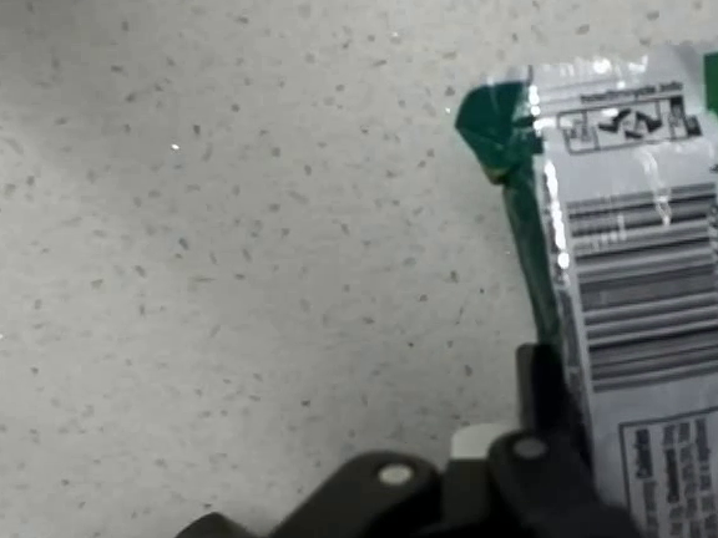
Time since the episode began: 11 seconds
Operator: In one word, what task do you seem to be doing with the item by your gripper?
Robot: Grasping
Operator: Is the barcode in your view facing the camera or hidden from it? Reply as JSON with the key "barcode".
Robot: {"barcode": "facing the camera"}
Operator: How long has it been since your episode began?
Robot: It has been 11 seconds since the episode began.
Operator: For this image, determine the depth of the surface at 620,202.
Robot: The depth of the surface at 620,202 is 6 inches.
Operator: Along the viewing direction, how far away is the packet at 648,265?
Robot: From where the picture was taken, the packet at 648,265 is about 6 inches away.
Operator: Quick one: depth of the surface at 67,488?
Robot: Seen from the camera, the surface at 67,488 lies at a depth of 12 inches.
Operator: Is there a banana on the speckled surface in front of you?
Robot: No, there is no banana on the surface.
